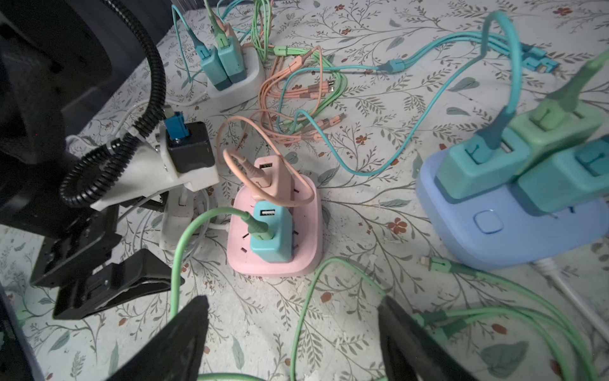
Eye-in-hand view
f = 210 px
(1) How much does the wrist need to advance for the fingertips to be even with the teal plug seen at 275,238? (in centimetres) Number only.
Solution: 6.5
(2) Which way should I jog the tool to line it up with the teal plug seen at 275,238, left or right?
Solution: left
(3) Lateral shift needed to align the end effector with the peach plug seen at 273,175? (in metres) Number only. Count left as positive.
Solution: 0.015
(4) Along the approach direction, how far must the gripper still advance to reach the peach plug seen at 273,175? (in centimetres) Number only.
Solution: 10.8
